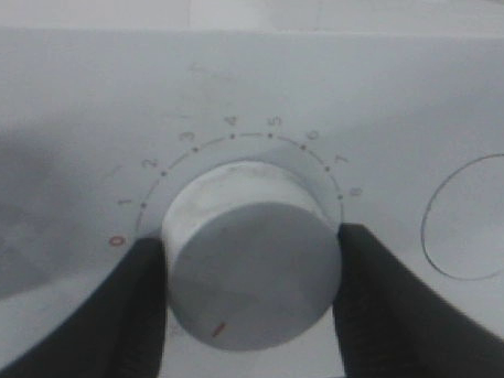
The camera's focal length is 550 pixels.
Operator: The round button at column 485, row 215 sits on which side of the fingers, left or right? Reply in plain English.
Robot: To grasp the round button at column 485, row 215, the jaws have to slide right.
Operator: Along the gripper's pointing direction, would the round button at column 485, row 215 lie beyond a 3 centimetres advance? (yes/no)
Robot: no
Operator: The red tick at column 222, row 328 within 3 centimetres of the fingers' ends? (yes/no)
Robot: yes
